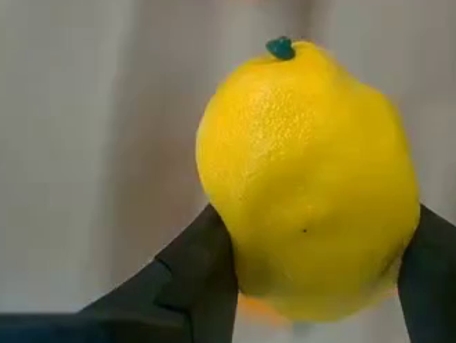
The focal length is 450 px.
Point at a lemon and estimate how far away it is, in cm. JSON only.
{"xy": [306, 170], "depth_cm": 8.4}
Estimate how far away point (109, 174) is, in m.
0.179
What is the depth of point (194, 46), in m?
0.196
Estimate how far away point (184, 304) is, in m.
0.062
